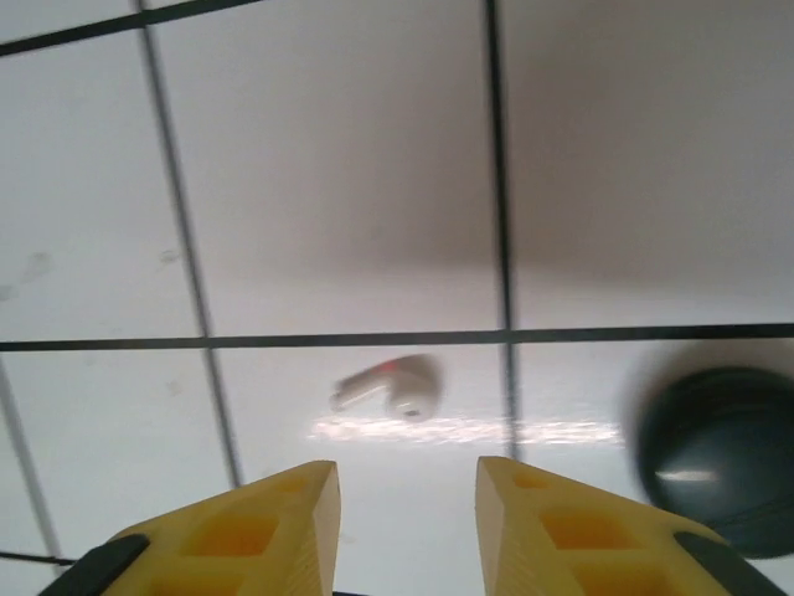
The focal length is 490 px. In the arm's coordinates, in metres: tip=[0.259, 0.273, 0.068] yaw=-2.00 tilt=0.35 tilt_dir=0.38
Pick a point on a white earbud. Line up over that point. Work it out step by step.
White earbud: at (391, 385)
Spot straight below the gripper: (454, 375)
Error right in the picture ≈ -0.019 m
Error up in the picture ≈ -0.006 m
Picture right, in the arm's axes = (cos(yaw), sin(yaw)) = (cos(-2.00), sin(-2.00)) = (-0.416, -0.909)
Picture up, in the arm's axes = (-sin(yaw), cos(yaw)) = (0.909, -0.416)
Move = error right × picture right + error up × picture up = -0.019 × (-0.416, -0.909) + (-0.006) × (0.909, -0.416) = (0.002, 0.020) m
Target = tip + move = (0.259, 0.273) + (0.002, 0.020) = (0.261, 0.293) m
Distance to move = √(0.002² + 0.020²) = 0.02010 m
Lined up before moving (within 0.02 m)? 0.02010 ≥ 0.02, so no
